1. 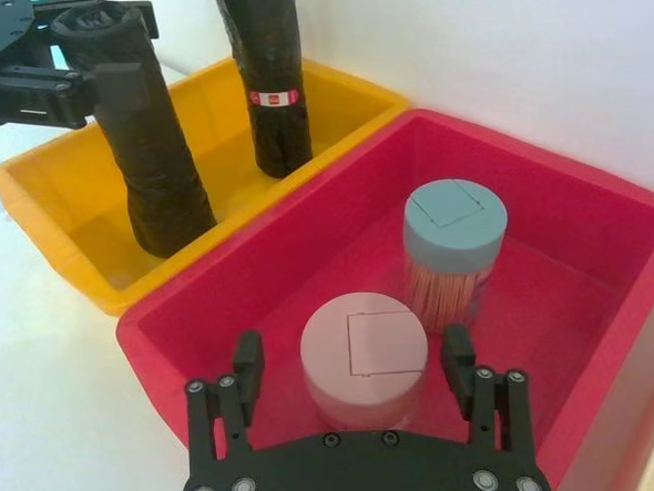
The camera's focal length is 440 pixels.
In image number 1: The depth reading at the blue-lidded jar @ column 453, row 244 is 193 mm.
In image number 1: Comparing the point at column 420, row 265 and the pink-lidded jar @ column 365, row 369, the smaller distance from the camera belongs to the pink-lidded jar @ column 365, row 369.
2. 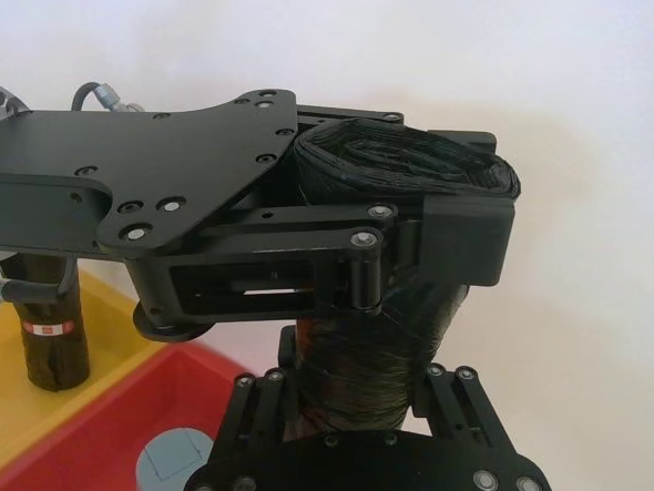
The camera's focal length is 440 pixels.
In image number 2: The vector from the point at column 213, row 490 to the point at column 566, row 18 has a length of 206 mm.
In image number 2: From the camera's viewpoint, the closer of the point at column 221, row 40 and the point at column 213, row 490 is the point at column 213, row 490.
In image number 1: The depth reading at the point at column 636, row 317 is 176 mm.
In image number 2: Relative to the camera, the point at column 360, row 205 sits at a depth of 102 mm.
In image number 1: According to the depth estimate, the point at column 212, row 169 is 370 mm from the camera.
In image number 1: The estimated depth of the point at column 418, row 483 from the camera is 97 mm.
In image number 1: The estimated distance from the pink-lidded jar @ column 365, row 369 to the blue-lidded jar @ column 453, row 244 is 73 mm.
